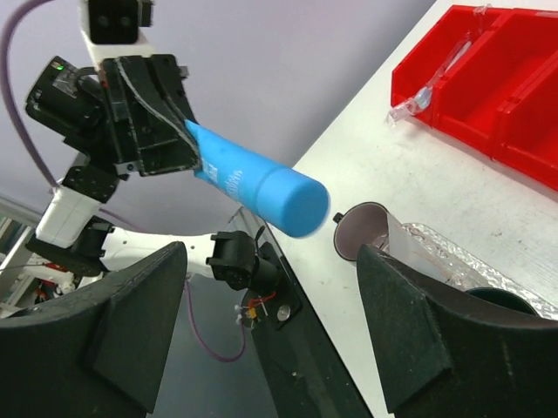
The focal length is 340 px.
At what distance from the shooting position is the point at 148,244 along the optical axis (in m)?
0.550

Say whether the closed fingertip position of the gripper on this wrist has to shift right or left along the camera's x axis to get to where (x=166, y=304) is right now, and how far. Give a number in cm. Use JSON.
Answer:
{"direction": "left", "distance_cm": 3.6}

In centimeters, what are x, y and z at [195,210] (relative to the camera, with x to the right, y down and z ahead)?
(-20.7, 0.6, 87.4)

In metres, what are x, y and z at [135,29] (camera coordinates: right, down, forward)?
(-0.122, -0.155, 0.294)

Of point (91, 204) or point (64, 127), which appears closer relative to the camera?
point (64, 127)

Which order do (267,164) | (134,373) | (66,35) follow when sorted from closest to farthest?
(134,373) → (267,164) → (66,35)

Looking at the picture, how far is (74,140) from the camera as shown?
1.159ft

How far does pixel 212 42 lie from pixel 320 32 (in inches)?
9.43

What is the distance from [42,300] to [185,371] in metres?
2.391

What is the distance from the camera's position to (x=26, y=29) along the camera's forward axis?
1.959 ft

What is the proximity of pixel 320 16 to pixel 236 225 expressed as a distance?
1.710ft

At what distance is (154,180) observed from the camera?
2.634 ft

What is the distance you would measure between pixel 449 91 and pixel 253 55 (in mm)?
413

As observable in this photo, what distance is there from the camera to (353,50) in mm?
795

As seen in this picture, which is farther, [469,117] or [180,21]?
[180,21]

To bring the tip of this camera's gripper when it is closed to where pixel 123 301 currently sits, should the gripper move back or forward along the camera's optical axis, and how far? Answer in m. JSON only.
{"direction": "back", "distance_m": 0.062}

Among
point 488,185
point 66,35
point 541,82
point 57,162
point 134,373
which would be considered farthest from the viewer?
point 57,162

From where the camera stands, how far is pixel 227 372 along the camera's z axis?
2.117ft

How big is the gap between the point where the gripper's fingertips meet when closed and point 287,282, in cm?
50.4

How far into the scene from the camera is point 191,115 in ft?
0.898

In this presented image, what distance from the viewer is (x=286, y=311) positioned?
1.977 ft

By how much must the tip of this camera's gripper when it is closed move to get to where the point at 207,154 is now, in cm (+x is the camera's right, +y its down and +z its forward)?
(-4.1, -5.3, 6.9)

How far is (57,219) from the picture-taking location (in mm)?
480

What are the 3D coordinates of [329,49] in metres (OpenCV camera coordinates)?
(0.118, -0.361, 0.777)

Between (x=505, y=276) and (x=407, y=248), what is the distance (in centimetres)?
15.5

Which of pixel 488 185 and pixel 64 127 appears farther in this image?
pixel 488 185

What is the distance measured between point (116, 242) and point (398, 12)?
77.6cm
